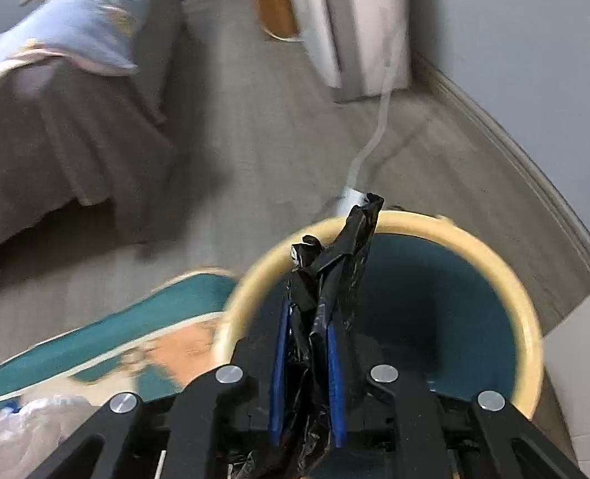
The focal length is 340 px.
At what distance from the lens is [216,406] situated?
6.7cm

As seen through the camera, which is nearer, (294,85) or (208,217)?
(208,217)

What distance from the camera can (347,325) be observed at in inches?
4.02

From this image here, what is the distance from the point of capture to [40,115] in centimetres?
50.2

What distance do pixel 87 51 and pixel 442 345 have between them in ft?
2.629

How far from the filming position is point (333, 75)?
2.721 feet

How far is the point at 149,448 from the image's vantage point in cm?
6.4

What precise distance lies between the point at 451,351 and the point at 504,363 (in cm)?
13.7

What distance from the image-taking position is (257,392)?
0.075 metres

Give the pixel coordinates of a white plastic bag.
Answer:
(15,437)

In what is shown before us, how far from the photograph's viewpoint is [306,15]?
804 millimetres

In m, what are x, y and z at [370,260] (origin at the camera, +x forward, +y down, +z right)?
(0.331, 0.021, 0.074)

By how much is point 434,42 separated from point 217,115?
668 millimetres

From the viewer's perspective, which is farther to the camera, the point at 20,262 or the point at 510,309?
the point at 20,262

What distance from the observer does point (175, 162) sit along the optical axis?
0.896 meters

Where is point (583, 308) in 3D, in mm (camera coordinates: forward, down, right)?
(290, 86, 337)

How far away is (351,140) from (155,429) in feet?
2.591

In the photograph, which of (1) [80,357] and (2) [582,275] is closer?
(1) [80,357]
